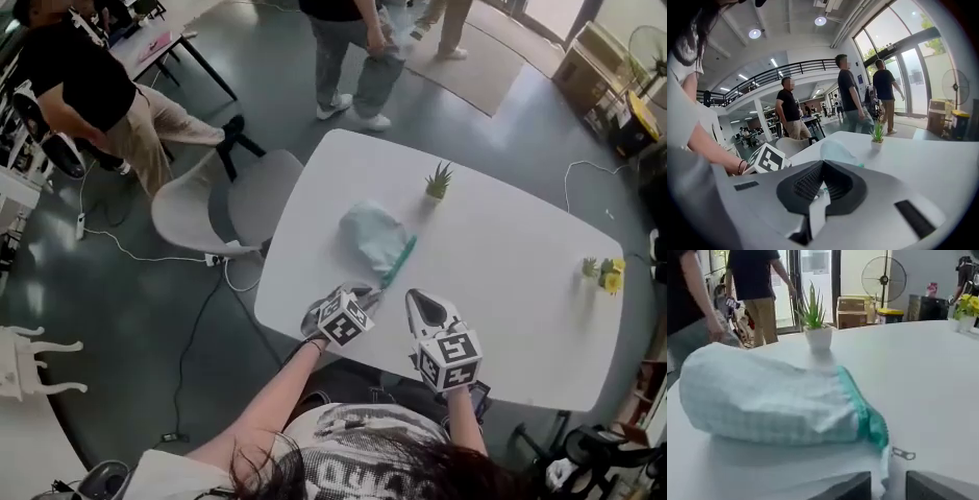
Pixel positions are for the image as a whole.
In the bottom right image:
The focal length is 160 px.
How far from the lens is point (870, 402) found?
0.180m

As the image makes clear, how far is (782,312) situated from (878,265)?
2007mm

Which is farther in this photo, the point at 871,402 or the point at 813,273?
the point at 813,273

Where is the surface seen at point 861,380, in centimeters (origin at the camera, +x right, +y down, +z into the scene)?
(5.5, 0.8, 22.5)

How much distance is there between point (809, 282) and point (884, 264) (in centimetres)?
138.8

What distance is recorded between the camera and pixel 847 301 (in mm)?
2619

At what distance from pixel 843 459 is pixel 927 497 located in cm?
7.8

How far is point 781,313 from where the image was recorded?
328.6cm

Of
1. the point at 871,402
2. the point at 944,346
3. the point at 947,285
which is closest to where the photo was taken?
the point at 871,402

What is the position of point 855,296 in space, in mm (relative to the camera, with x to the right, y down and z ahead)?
(504, -1432, 2728)

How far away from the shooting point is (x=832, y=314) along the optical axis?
124.15 inches

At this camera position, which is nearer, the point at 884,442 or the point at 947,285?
the point at 884,442

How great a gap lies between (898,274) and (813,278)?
61.52 inches

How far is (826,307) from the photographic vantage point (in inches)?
122.89

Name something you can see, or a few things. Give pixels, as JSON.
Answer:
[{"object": "pouch", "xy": [769, 405]}]

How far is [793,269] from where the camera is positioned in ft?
9.334

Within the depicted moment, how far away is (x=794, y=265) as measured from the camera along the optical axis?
9.242 ft

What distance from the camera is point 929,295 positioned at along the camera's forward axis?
2038 mm
